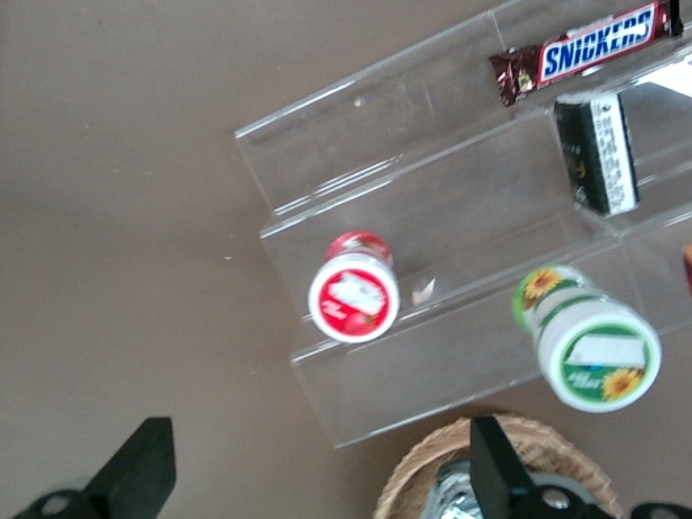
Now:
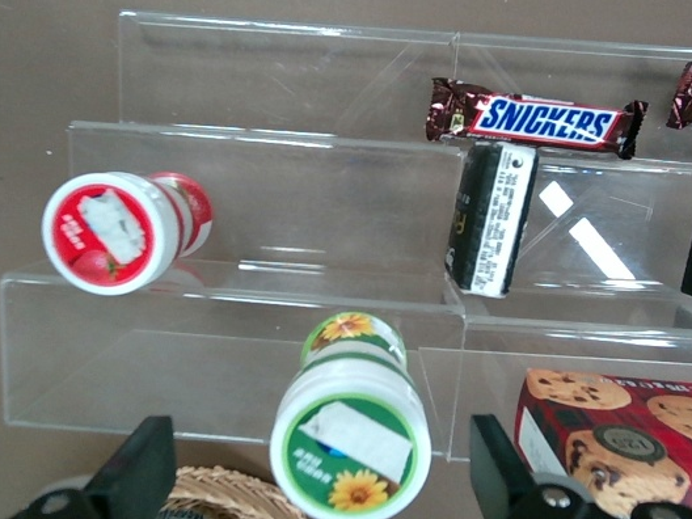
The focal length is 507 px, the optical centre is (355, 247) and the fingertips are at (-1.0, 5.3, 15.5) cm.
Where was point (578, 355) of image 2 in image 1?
out of view
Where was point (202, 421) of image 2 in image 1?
[464, 389]
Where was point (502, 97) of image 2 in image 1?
[552, 44]
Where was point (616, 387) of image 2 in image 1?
out of view
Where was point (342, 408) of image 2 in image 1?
[588, 339]
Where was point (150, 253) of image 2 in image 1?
[389, 299]
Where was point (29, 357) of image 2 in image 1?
[332, 401]
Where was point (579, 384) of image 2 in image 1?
out of view
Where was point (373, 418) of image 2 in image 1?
[609, 336]
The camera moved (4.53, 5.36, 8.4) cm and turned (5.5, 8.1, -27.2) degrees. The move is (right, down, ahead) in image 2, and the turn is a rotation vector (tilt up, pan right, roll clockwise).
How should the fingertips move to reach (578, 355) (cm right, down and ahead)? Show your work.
Match in image 1: out of view, so can't triangulate
Depth ≈ 25.2 cm
Right of the camera ≈ 11.2 cm
Down from the camera ≈ 5.5 cm
Offset = (right, down, depth) - fingertips = (11.2, 5.5, 25.2) - (-1.0, 5.3, 15.5) = (12.2, 0.2, 9.7) cm
Is that point where the fingertips would close? no
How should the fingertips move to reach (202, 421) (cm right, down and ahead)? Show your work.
Match in image 1: (464, 389)
Lens distortion: small
With the camera's turn undone = (464, 389) rotated by (-5.5, -8.1, 27.2) degrees = (306, 458)
Disparity in x = 306 - 202 = 104 px
Pixels from centre = 306 - 355 = -49 px
Depth = (focal length × move right - pixels from centre × move ahead) / disparity = (507 × 4.53 - (-49) × 8.4) / 104 = (2296.71 - (-411.6)) / 104 = 2708.31 / 104 = 26.0 cm
Right of the camera = (x - centre x) × depth / focal length = (202 - 355) × 26.0 / 507 = -7.8 cm
Down from the camera = (y - centre y) × depth / focal length = (421 - 247) × 26.0 / 507 = 8.9 cm
Offset = (right, down, depth) - fingertips = (-7.8, 8.9, 26.0) - (-1.0, 5.3, 15.5) = (-6.8, 3.6, 10.5) cm
Is that point where the fingertips would close? no
